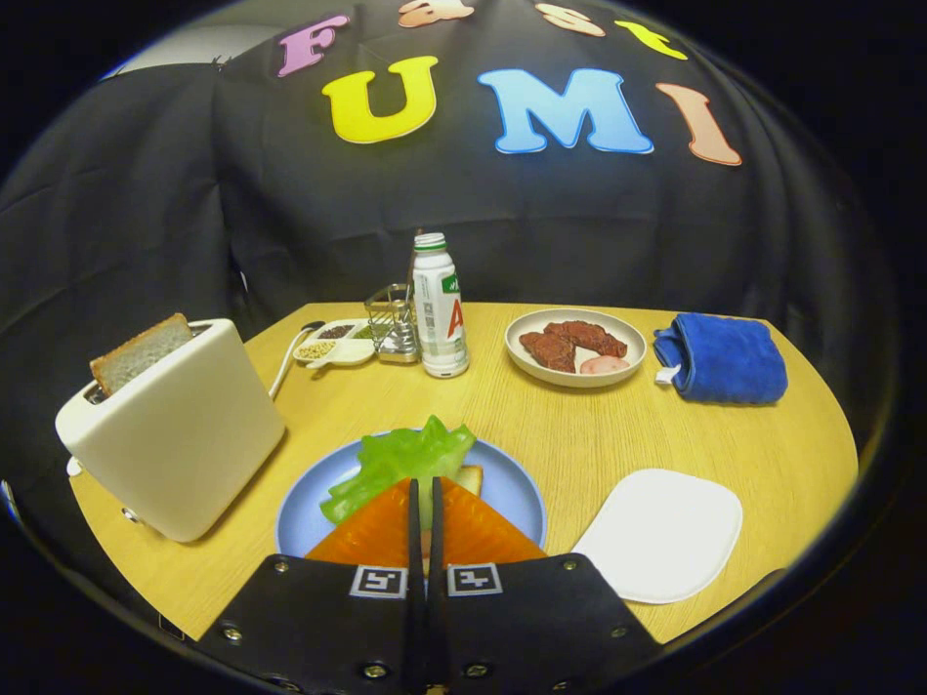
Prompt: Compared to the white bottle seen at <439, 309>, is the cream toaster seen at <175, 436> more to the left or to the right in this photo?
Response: left

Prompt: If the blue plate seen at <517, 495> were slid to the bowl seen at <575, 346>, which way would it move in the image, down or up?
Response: up

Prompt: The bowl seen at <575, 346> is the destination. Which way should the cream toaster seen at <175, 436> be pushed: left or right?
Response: right

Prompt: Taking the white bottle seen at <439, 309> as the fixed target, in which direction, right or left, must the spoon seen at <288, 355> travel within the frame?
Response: right

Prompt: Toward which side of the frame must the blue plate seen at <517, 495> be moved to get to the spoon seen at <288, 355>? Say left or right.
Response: left

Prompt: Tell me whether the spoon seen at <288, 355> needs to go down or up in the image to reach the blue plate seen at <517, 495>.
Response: down

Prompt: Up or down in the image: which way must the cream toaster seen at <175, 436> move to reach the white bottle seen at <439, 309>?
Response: up

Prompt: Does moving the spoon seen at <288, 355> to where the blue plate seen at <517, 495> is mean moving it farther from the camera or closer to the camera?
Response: closer

